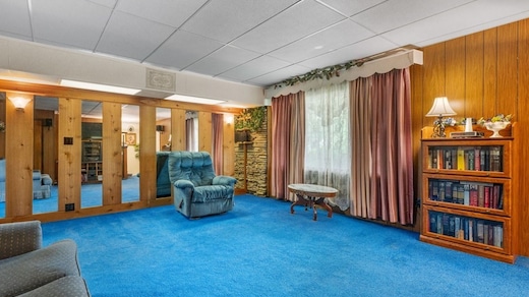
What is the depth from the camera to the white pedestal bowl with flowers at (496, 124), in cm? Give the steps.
Edge pixels: (477, 123), (512, 117)
Actual size across the line of sight ≈ 36.5 cm
Apparent size = √((512 − 477)² + (123 − 117)²) = 36 px
Focal length ≈ 270 px
Depth = focal length × actual size / apparent size = 270 × 36.5 / 36 = 273.8 cm
